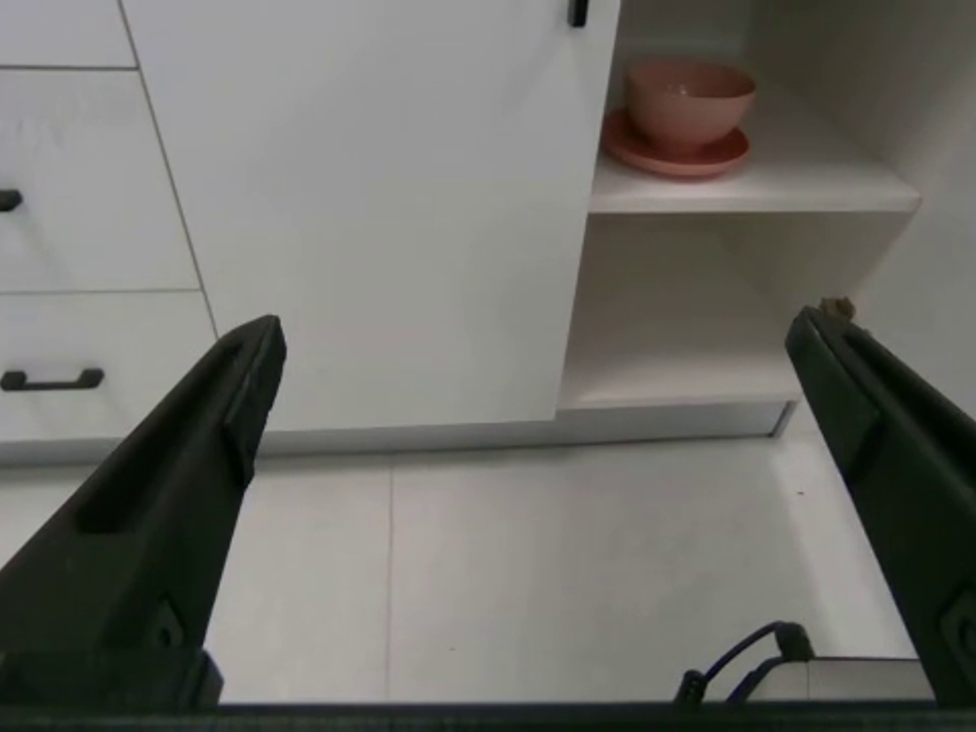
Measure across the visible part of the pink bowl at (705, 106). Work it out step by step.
Actual size: about 12.5 cm
Endpoints: (629, 106), (749, 106)
Size in pixels = 749 - 629 = 120 px
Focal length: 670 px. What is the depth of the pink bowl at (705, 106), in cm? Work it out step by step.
Depth = focal length * actual size / size in pixels = 670 * 12.5 / 120 = 69.8 cm
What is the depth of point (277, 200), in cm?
60.9
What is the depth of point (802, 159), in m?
0.747
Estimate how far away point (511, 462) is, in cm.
91.1
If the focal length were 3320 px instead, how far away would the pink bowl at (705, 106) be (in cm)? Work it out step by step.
Depth = focal length * actual size / size in pixels = 3320 * 12.5 / 120 = 345.8 cm
